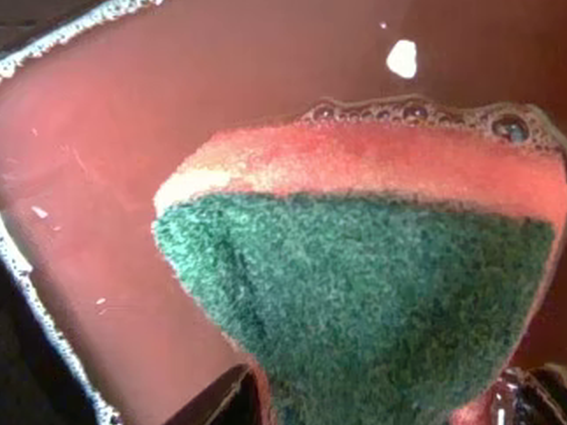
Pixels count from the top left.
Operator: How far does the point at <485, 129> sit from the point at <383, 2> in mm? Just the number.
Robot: 23
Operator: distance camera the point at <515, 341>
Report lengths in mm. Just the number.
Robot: 71
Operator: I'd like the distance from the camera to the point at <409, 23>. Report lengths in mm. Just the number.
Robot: 77
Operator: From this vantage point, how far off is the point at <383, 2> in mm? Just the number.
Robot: 77
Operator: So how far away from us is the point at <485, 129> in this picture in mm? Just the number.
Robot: 78
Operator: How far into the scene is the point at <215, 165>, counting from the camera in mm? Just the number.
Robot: 78
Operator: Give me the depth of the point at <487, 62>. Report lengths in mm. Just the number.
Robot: 75
